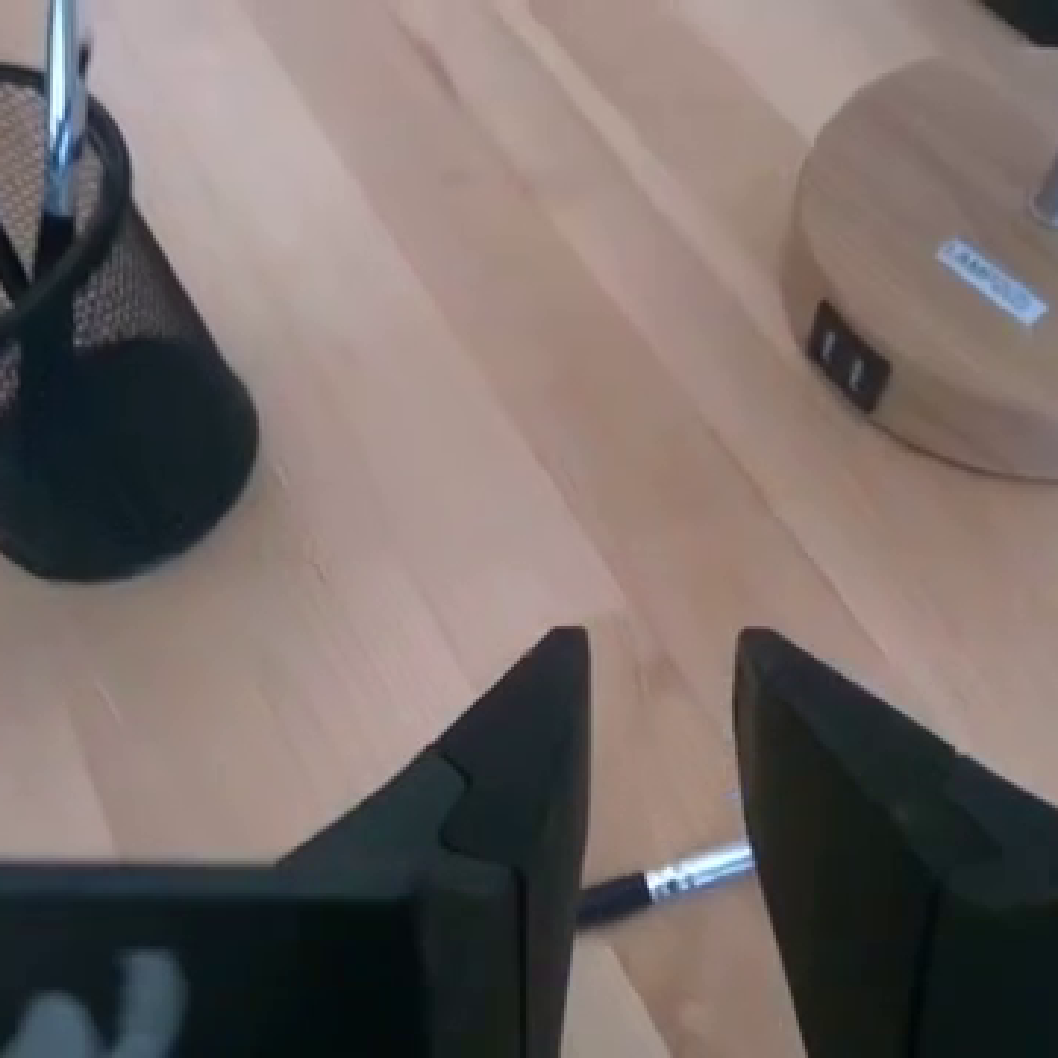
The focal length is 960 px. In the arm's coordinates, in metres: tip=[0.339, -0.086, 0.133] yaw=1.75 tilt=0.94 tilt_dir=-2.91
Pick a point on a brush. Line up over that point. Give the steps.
Brush: pixel (650, 880)
Where the gripper would land: (665, 924)
Gap right in the picture ≈ -0.002 m
Gap up in the picture ≈ 0.010 m
Picture right, in the arm's axes = (cos(yaw), sin(yaw)) = (cos(1.75), sin(1.75)) = (-0.178, 0.984)
Picture up, in the arm's axes = (-sin(yaw), cos(yaw)) = (-0.984, -0.178)
Move = gap right * picture right + gap up * picture up = -0.002 * (-0.178, 0.984) + 0.010 * (-0.984, -0.178) = (-0.009, -0.004) m
New position = tip + move = (0.339, -0.086) + (-0.009, -0.004) = (0.330, -0.090) m
Distance to move = sqrt((-0.009)^2 + (-0.004)^2) = 0.010 m
Lined up before moving (within 0.02 m)? 0.010 < 0.02, so yes
